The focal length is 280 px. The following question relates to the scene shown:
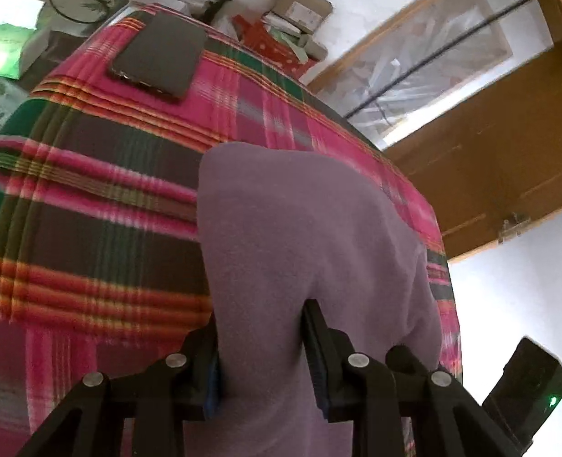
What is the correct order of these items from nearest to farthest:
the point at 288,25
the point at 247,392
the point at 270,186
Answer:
the point at 247,392 → the point at 270,186 → the point at 288,25

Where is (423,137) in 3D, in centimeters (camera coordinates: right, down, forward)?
(94.4, -59.8, 159.9)

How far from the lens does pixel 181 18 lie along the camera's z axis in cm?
25.8

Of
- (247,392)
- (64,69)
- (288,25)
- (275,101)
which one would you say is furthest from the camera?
(288,25)

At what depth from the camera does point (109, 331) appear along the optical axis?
11.8 cm

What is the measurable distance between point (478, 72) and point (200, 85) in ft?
6.326

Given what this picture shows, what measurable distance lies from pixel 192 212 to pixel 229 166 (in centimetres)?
7.9

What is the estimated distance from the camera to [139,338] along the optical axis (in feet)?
0.417

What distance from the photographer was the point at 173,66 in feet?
0.696

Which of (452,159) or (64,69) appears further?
(452,159)

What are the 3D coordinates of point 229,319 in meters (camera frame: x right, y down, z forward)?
(-0.018, 0.032, 0.092)

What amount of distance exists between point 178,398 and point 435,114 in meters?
2.069

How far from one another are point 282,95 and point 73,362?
0.352 m

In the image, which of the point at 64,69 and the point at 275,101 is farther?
the point at 275,101

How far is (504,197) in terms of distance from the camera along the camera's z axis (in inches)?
37.88

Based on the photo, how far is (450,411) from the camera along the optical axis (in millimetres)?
54

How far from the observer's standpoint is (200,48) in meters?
0.251

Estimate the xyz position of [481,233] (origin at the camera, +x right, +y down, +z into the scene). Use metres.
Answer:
(0.888, 0.020, 1.006)

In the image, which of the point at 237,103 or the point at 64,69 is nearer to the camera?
the point at 64,69

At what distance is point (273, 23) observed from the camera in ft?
2.780

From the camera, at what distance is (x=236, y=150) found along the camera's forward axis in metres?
0.123
